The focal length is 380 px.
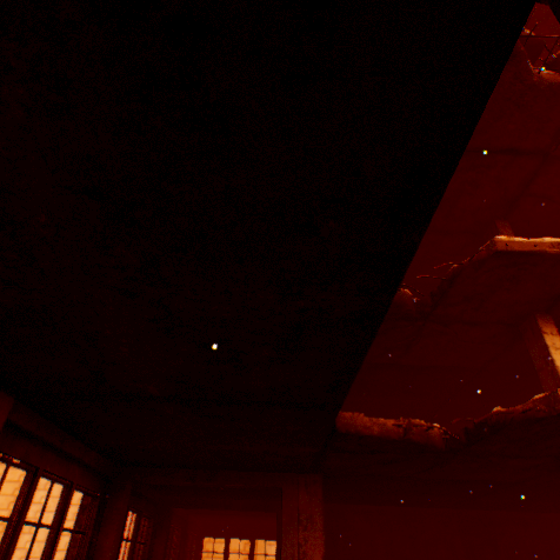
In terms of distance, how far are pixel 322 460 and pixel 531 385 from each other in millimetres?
7911

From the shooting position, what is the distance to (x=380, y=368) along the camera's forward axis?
11.0 meters

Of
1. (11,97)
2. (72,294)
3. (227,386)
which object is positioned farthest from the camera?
(227,386)

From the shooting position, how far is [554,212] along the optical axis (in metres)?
10.2

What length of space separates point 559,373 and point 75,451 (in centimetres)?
971

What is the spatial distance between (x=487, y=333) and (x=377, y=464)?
13.9ft

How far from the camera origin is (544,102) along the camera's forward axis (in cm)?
800

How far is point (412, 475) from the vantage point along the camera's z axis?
893 centimetres

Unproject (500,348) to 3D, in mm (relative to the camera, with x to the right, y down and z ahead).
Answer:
(5776, 1857, 9970)

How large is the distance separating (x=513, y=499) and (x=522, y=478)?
3136mm

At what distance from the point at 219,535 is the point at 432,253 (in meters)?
19.2

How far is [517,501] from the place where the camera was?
37.1 ft

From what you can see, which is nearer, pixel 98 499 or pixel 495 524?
pixel 98 499

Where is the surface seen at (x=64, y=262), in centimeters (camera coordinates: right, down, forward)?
(-166, -12, 284)

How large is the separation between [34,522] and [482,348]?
1050 centimetres

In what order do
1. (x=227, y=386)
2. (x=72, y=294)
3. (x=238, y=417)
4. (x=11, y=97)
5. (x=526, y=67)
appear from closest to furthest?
(x=11, y=97) → (x=72, y=294) → (x=227, y=386) → (x=238, y=417) → (x=526, y=67)

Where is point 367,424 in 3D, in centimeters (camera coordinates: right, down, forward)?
(146, 245, 623)

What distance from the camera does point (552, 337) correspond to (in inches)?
325

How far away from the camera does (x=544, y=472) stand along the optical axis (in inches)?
320

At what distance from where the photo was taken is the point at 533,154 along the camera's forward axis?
8984mm

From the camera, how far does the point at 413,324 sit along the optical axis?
360 inches

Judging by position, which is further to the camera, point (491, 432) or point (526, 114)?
point (526, 114)

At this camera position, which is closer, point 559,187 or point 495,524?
point 559,187
